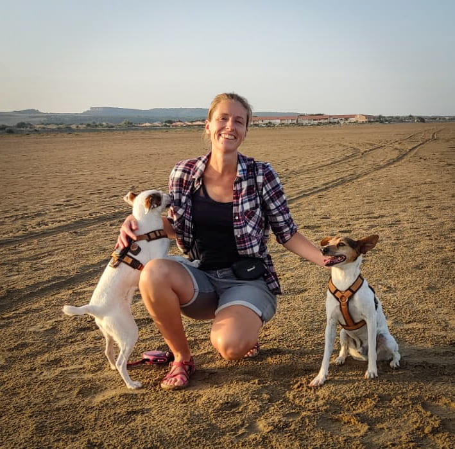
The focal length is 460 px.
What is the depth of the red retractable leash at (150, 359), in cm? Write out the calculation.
Endpoints: (128, 362), (172, 360)
Real size ≈ 36.1 cm
Apparent size = sqrt((172 - 128)^2 + (362 - 360)^2) = 44 px
Depth = focal length * real size / apparent size = 460 * 36.1 / 44 = 377.4 cm
